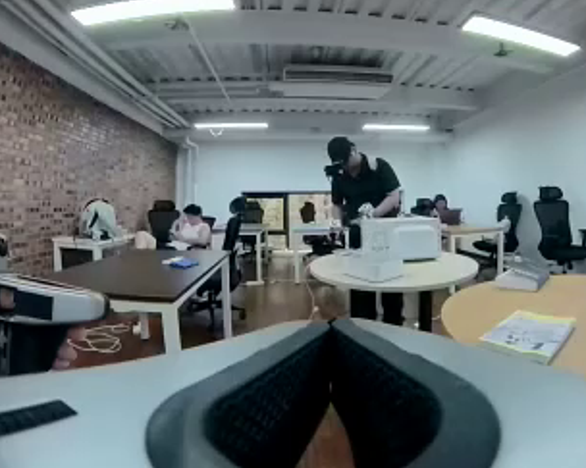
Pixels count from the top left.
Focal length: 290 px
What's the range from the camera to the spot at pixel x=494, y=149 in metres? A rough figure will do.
3.8
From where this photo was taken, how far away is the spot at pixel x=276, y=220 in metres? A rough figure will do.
5.7
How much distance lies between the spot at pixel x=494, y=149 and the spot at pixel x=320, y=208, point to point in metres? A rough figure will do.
3.3
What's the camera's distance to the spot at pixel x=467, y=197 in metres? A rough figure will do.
4.7
